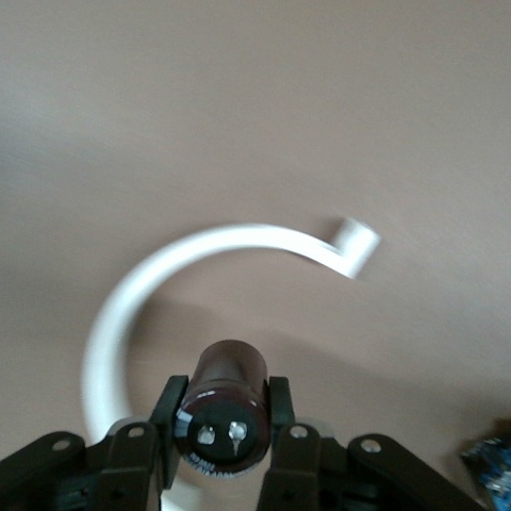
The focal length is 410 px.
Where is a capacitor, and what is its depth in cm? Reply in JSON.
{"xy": [225, 410], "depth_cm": 12.6}
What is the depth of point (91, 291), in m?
0.219
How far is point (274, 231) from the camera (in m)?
0.208
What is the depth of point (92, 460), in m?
0.112
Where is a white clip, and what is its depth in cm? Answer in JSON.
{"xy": [116, 309], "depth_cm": 20.3}
